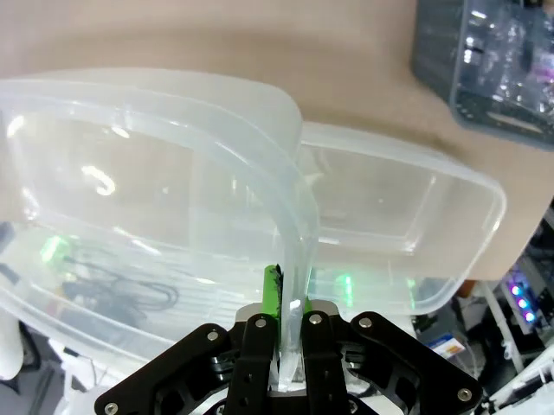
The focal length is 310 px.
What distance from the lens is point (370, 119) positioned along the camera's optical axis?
333 mm

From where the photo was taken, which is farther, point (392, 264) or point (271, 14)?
point (392, 264)

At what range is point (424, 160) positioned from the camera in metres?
0.249

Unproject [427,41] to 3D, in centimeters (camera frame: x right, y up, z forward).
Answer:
(14.1, 16.3, 24.1)

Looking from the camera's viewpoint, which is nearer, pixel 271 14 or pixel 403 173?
pixel 271 14

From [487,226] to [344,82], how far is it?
8.89 inches

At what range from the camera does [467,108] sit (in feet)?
0.784

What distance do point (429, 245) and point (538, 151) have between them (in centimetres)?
22.5

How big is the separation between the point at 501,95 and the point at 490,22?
92 millimetres

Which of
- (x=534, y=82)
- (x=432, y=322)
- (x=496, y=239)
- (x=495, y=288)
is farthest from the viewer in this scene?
(x=495, y=288)

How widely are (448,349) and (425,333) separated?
0.549 ft

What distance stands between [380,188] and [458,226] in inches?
5.88

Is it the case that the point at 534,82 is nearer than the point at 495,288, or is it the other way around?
the point at 534,82

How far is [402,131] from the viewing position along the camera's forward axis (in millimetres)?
338

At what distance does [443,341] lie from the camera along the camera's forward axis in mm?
1350

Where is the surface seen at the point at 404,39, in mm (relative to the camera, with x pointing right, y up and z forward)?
(134, 183, 276)

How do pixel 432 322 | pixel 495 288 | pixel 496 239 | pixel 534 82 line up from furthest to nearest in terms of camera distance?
1. pixel 495 288
2. pixel 432 322
3. pixel 496 239
4. pixel 534 82

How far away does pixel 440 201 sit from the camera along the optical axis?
390 mm

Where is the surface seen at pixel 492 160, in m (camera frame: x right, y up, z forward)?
(0.287, 0.072, 0.348)

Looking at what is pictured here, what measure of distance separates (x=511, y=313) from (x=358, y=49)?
2.075 meters

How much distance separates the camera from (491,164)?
35.2 centimetres

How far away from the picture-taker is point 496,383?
49.02 inches

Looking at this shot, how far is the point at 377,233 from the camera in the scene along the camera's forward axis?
0.425 metres
